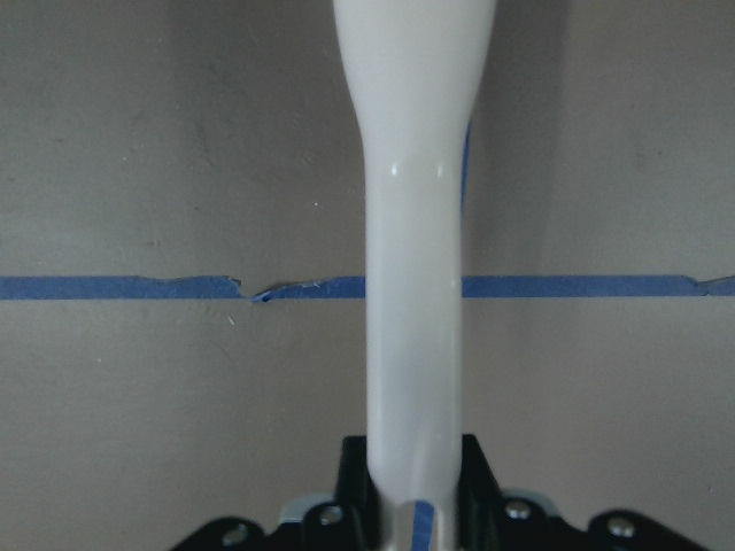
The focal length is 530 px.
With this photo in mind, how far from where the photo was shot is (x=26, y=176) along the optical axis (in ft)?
0.633

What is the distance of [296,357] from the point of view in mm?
228

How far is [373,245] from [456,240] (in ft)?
0.065

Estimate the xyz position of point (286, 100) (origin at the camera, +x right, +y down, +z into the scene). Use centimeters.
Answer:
(-3.1, -6.1, 18.8)

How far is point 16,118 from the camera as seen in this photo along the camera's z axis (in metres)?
0.185

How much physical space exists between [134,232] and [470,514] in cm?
15.5

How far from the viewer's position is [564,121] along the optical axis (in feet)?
0.641

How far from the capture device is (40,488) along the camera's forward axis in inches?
9.75

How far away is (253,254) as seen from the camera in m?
0.209

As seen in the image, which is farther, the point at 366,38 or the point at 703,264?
the point at 703,264

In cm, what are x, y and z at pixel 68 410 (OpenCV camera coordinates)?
(-13.4, 6.1, 23.2)

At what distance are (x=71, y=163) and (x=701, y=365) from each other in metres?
0.276

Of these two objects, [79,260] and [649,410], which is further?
[649,410]

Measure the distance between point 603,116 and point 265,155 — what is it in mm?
125

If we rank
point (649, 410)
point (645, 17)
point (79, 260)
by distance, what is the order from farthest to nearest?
point (649, 410)
point (79, 260)
point (645, 17)

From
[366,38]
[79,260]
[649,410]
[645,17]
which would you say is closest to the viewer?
[366,38]

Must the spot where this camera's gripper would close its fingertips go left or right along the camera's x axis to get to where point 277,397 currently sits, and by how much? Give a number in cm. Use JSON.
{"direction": "left", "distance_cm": 5.4}

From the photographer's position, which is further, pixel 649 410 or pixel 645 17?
pixel 649 410

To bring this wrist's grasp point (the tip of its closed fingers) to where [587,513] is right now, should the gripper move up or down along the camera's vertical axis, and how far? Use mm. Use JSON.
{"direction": "down", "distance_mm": 65}

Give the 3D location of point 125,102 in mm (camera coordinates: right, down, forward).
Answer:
(-87, -59, 185)

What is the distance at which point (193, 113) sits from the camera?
188 millimetres

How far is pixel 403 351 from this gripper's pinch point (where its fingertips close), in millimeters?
54

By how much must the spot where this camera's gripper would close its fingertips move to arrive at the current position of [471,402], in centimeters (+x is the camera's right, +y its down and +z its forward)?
(3.3, -0.1, 8.2)

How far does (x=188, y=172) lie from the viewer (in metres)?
0.196

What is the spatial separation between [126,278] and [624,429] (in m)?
0.233

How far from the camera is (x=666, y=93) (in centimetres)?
19.3

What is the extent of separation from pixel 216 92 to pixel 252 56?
1.8 centimetres
